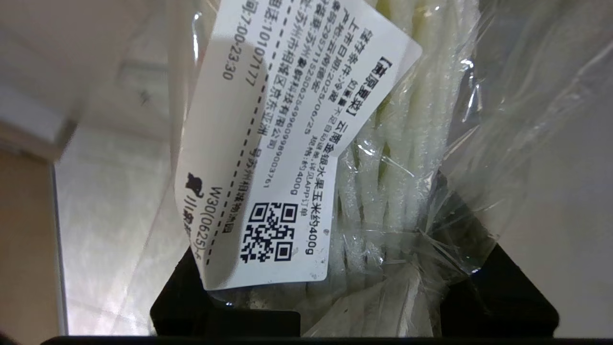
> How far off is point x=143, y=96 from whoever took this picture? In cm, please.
87.2 cm
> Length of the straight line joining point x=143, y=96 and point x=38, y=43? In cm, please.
24.3 cm
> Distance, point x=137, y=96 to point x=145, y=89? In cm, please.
8.3 cm
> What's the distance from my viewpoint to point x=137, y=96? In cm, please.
88.5 cm
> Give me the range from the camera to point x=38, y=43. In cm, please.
71.3 cm
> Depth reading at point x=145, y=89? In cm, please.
82.4 cm
